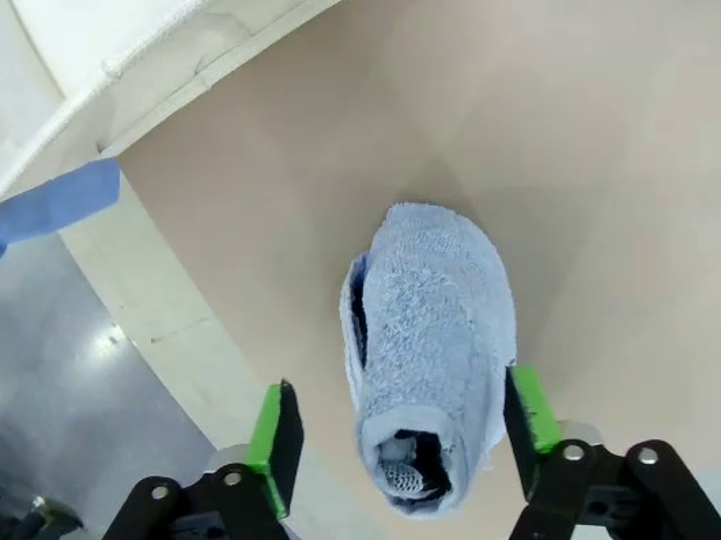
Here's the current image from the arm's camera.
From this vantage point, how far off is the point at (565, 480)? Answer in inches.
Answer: It's about 3.4 in away.
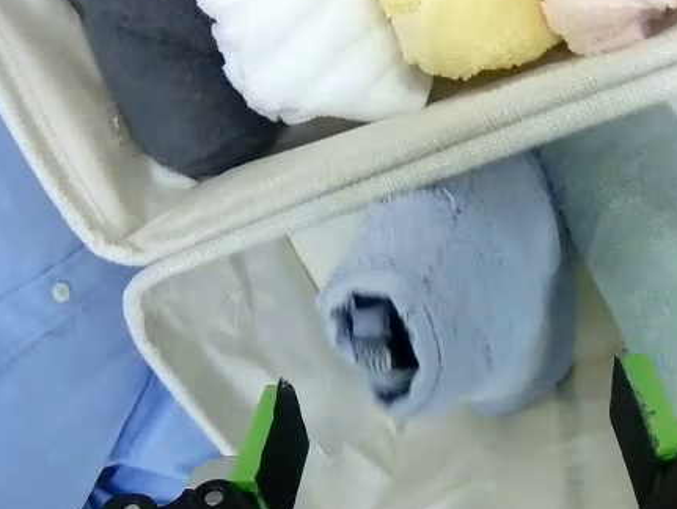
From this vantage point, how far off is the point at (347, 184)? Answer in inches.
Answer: It's about 7.0 in away.
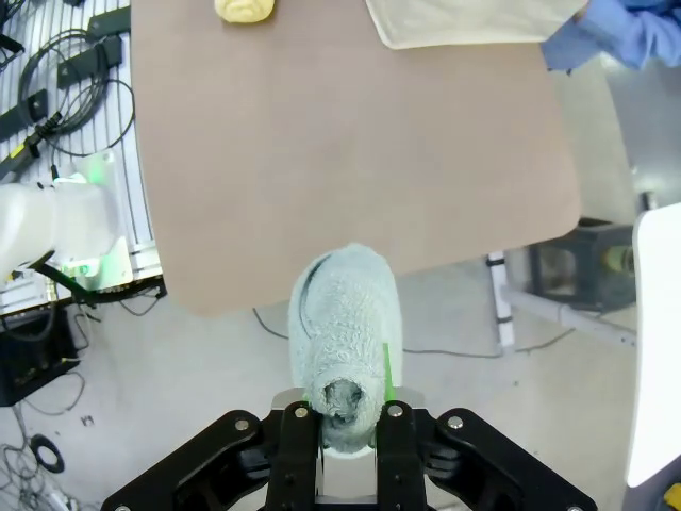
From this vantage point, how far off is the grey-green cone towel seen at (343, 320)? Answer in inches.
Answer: It's about 5.4 in away.
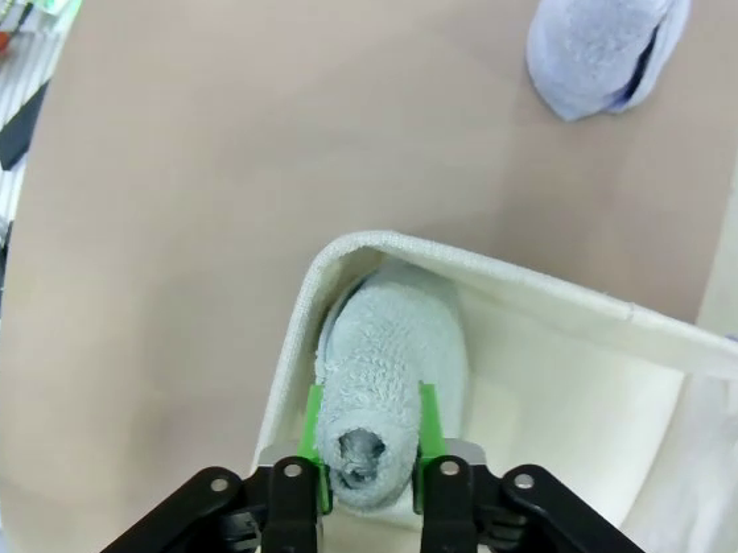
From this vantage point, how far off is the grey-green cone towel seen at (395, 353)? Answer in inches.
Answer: It's about 5.6 in away.
